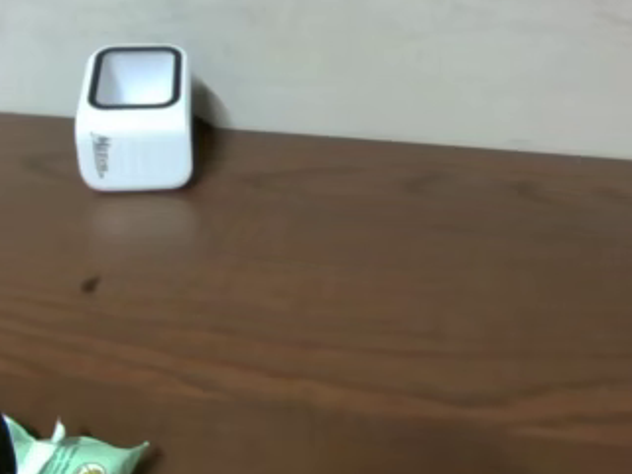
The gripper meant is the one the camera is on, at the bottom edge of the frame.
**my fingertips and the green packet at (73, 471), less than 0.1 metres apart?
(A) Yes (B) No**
B

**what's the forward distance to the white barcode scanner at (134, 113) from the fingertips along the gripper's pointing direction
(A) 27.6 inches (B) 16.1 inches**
B

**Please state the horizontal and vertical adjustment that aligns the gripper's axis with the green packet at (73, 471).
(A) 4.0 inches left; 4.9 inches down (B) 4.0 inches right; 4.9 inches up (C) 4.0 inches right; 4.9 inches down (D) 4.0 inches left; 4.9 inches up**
A

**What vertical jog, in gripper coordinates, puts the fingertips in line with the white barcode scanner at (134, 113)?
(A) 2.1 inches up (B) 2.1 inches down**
B

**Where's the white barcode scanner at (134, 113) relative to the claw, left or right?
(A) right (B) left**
B

